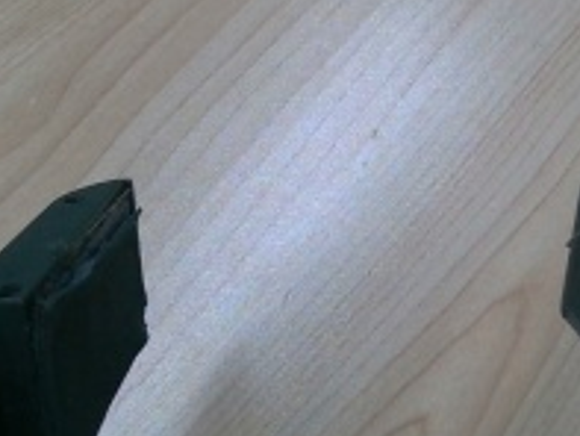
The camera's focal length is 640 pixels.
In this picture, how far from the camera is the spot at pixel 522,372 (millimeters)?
about 145 mm
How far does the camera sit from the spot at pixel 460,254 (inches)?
about 6.1 in
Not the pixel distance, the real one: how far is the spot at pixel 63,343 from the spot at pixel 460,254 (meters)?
about 0.104 m
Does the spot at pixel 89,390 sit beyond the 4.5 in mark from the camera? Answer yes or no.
no
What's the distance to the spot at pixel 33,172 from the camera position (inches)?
about 6.5 in
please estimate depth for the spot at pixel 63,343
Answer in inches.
about 3.2 in
